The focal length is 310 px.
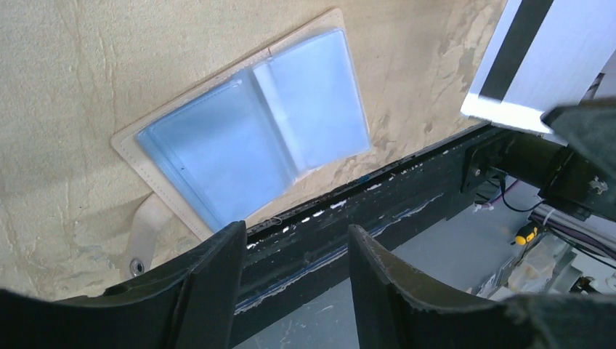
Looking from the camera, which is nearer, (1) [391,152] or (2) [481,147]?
(1) [391,152]

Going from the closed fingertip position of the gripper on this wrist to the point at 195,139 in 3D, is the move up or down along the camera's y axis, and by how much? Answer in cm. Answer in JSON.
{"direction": "up", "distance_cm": 4.7}

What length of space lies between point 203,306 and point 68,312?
4.8cm

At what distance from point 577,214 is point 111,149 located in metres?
0.460

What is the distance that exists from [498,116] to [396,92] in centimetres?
11.9

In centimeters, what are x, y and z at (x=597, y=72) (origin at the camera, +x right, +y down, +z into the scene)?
(13.5, -5.0, 14.7)

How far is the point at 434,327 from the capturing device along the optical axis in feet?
0.151

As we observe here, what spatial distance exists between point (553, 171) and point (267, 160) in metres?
0.360

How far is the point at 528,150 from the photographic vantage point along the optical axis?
0.404 m

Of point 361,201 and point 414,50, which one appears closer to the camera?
point 414,50

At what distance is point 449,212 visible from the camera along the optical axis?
17.26 inches

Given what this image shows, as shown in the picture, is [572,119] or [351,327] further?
[351,327]

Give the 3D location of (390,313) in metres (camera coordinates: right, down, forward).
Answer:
(0.017, 0.030, 0.068)

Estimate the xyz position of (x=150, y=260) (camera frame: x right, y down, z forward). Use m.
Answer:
(-0.101, 0.052, 0.193)

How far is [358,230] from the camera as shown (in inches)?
5.18

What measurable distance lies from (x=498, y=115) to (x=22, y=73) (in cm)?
22.4

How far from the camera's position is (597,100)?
155 millimetres

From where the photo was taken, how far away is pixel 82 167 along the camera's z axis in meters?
0.160

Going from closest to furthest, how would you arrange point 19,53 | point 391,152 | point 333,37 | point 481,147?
point 19,53, point 333,37, point 391,152, point 481,147

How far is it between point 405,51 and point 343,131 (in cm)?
8.6

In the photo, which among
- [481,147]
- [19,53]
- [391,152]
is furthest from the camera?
[481,147]

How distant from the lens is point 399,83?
10.67 inches

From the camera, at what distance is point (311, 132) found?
0.763 ft

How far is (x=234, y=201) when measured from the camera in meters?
0.219

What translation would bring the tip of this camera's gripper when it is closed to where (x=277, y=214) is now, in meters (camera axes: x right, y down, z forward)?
(-0.022, 0.006, 0.110)

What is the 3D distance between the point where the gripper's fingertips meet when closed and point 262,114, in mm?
91

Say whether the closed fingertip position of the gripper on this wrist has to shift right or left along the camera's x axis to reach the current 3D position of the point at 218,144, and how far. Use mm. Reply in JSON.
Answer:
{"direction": "left", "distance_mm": 52}
